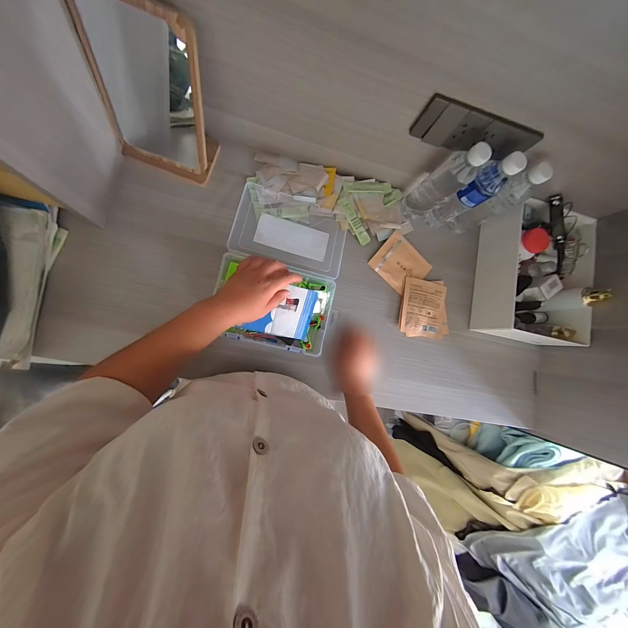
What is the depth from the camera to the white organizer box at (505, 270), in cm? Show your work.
Opposite edges: (532, 198), (532, 344)
Actual span across the line of sight ≈ 33.7 cm
Span in the image = 344 − 198 = 146 px
Focal length ≈ 270 px
Distance from the camera = focal length × actual span / span in the image = 270 × 33.7 / 146 = 62.3 cm
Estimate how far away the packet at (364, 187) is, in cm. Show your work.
Opposite edges: (342, 186), (392, 188)
Actual span across the line of sight ≈ 11.1 cm
Span in the image = √((392 − 342)² + (188 − 186)²) = 50 px
Distance from the camera = focal length × actual span / span in the image = 270 × 11.1 / 50 = 59.9 cm
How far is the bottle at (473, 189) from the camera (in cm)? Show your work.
Opposite edges: (431, 226), (523, 153)
Actual span across the line of sight ≈ 23.9 cm
Span in the image = √((523 − 431)² + (226 − 153)²) = 117 px
Distance from the camera = focal length × actual span / span in the image = 270 × 23.9 / 117 = 55.2 cm
